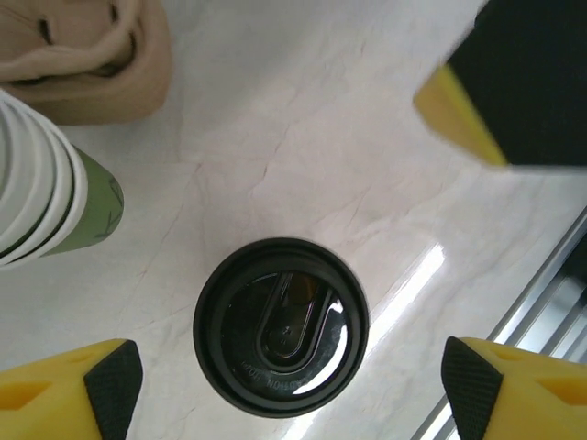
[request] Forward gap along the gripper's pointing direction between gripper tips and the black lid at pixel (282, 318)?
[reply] 6.7cm.
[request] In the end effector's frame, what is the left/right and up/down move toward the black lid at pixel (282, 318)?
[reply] Left by 0.4cm, then down by 4.6cm.
